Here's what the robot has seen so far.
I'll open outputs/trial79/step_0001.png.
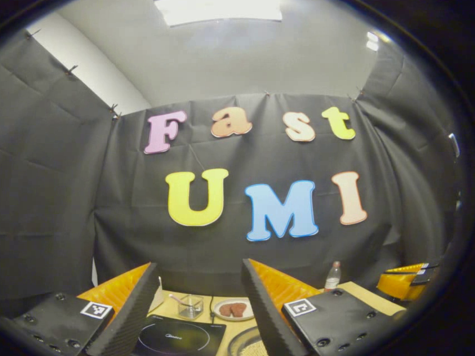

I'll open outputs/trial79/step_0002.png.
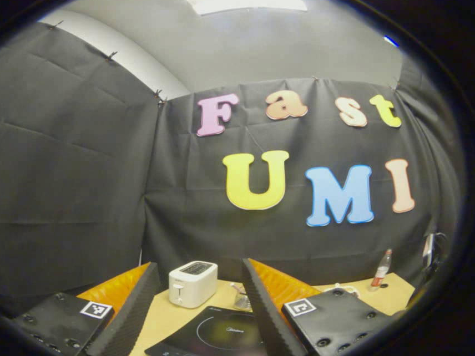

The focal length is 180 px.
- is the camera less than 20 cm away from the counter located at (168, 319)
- no
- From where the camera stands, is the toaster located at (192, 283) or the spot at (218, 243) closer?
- the toaster located at (192, 283)
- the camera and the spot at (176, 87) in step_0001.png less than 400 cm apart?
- yes
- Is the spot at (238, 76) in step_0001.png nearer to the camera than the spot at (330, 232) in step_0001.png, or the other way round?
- the spot at (330, 232) in step_0001.png
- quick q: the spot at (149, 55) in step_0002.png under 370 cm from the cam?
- yes
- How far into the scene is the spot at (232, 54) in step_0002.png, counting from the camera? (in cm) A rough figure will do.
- 211 cm
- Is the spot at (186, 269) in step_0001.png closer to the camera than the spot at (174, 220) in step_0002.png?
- yes
